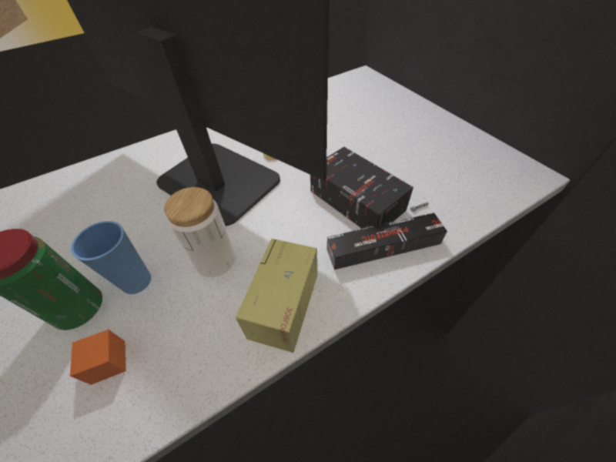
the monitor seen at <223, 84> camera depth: 424 mm.
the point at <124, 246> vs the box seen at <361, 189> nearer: The point at <124, 246>.
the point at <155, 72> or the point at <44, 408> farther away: The point at <155, 72>.
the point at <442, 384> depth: 1128 mm.
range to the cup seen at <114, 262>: 414 mm.
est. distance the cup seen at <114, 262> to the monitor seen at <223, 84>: 282 mm.
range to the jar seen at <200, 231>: 409 mm.
